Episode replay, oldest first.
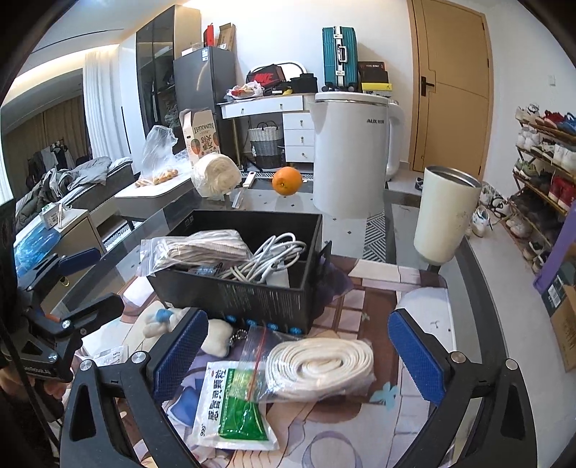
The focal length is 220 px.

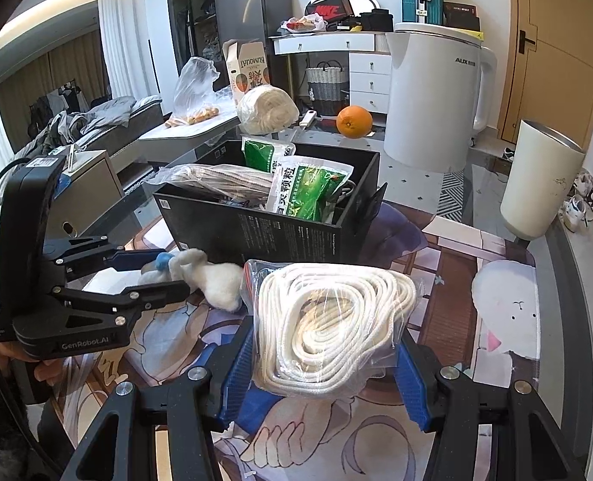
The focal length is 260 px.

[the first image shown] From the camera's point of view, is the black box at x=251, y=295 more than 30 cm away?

no

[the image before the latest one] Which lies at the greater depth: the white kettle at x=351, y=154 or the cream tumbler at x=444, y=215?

Farther: the white kettle

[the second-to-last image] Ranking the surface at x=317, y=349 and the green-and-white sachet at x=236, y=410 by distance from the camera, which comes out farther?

It would be the surface at x=317, y=349.

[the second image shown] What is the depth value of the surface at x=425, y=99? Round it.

Roughly 29 cm from the viewpoint.

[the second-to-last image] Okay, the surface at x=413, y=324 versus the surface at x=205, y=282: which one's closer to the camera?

The surface at x=413, y=324 is in front.

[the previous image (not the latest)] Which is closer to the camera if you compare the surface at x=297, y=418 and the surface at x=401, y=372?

The surface at x=297, y=418.

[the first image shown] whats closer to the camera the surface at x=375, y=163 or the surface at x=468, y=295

Pretty sure it's the surface at x=468, y=295.

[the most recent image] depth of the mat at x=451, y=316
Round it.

I'd say 17 cm.

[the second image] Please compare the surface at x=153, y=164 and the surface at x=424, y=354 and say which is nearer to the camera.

The closer one is the surface at x=424, y=354.

